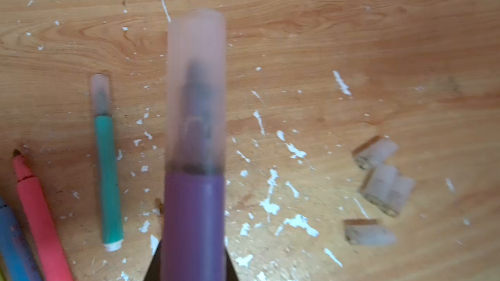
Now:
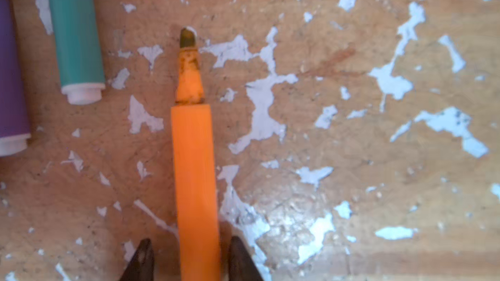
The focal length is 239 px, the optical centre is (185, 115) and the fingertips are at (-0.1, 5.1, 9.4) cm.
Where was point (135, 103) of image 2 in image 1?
[153, 238]
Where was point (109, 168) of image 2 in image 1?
[142, 276]
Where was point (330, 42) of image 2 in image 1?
[240, 192]
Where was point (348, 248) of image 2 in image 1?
out of view
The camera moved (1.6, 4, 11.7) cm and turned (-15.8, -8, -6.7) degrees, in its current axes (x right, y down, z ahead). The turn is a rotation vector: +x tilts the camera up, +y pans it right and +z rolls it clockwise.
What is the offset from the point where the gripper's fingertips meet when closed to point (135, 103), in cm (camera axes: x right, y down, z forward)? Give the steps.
Match in image 1: (153, 238)
Lens distortion: small, but non-square pixels can throw off triangulation
Estimated depth: about 9.7 cm
Right of the camera = (x - centre x) * depth / focal length = (135 - 185) * 9.7 / 239 = -2.0 cm
Down from the camera = (y - centre y) * depth / focal length = (103 - 115) * 9.7 / 239 = -0.5 cm
Offset = (right, down, depth) - fingertips = (-2.0, -0.5, 9.7) - (-0.1, 5.1, 9.4) = (-1.9, -5.6, 0.3) cm
Between the fingers? no
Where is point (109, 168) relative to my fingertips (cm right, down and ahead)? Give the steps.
Match in image 1: (142, 276)
Lens distortion: small
Corrected for the turn = (142, 276) rotated by (15.8, 8, 6.7) degrees = (167, 188)
Shift in x = 167 - 109 = 58 px
Pixels from centre = 167 - 185 = -18 px
Depth = (focal length * move right - pixels from centre * move ahead) / shift = (239 * 1.6 - (-18) * 11.7) / 58 = (382.4 - (-210.6)) / 58 = 593 / 58 = 10.2 cm
Right of the camera: about -3.2 cm
Down from the camera: about 2.1 cm
Offset = (right, down, depth) - fingertips = (-3.2, 2.1, 10.2) - (-0.1, 5.1, 9.4) = (-3.1, -3.0, 0.8) cm
Between the fingers? no
